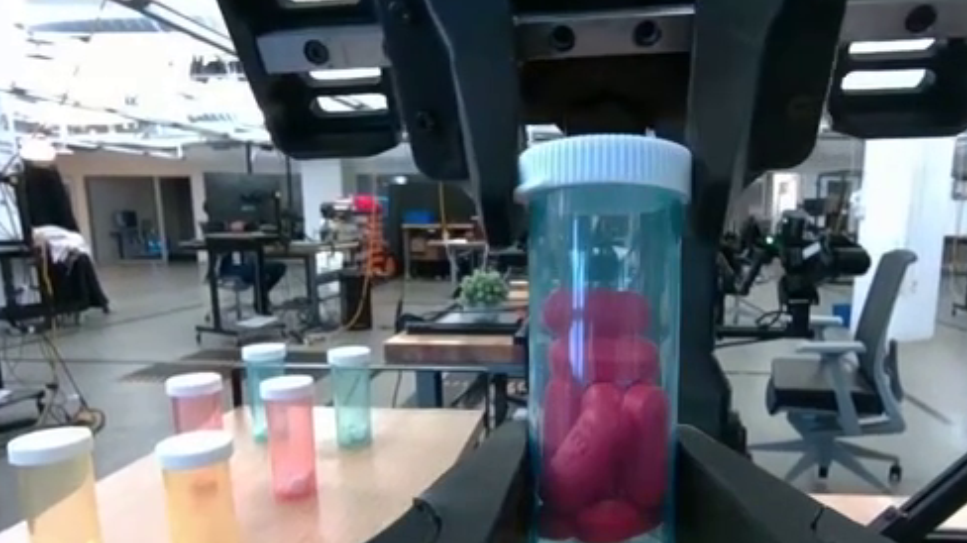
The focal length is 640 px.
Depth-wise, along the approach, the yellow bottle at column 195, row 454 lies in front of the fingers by 109 millimetres.
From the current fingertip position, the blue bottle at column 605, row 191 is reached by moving 2 millimetres left, 44 millimetres up and 0 millimetres forward.
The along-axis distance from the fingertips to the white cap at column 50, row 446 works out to 116 millimetres.
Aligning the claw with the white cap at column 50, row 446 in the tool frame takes 200 millimetres left and 64 millimetres down.
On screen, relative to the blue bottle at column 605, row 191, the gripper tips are lower.
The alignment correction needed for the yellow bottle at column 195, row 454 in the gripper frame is 140 millimetres left and 63 millimetres down.
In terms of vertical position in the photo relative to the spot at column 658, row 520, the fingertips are further up.
